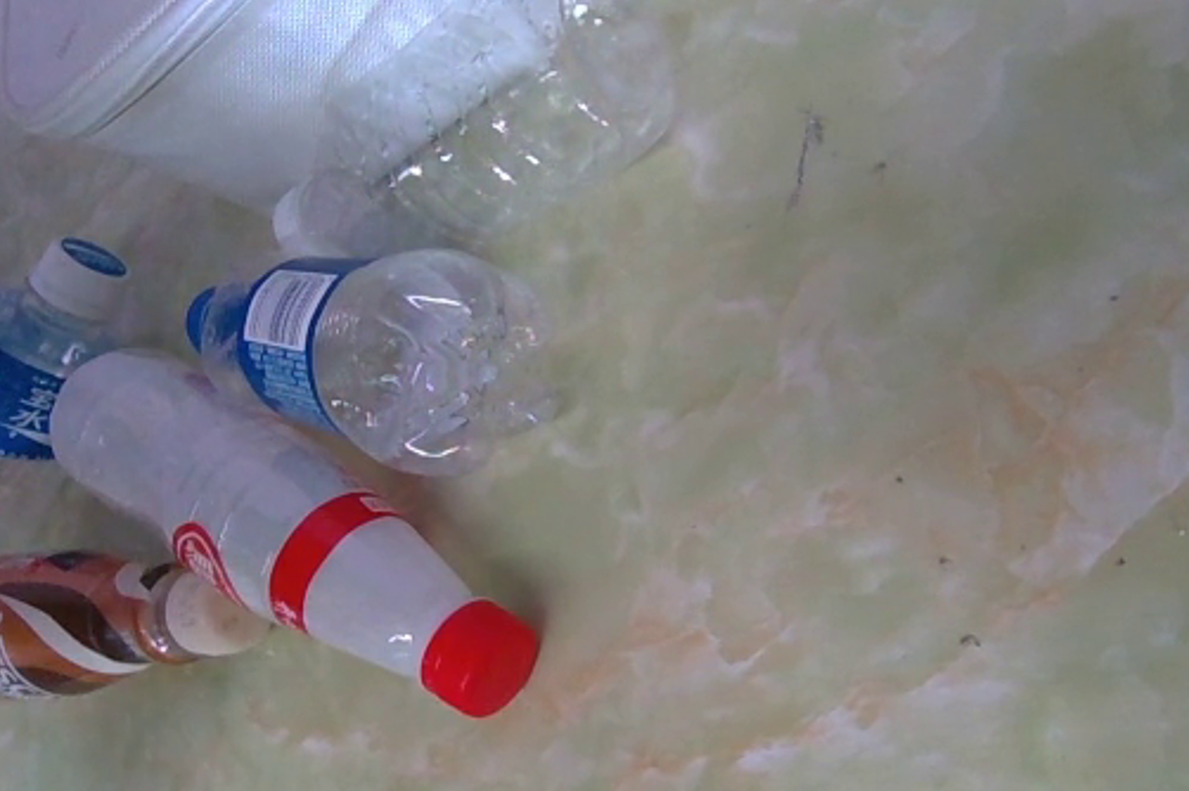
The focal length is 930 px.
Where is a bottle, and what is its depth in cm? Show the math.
Location: (254, 507)
Edge pixels: (245, 605), (340, 469)
Size in the image = sqrt((340 - 245)^2 + (605 - 469)^2) = 166 px
Physical size ≈ 5.0 cm
Distance = focal length * physical size / size in the image = 930 * 5.0 / 166 = 28.0 cm
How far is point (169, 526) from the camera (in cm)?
29.4
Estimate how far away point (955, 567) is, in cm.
21.5
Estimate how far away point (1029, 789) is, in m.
0.200
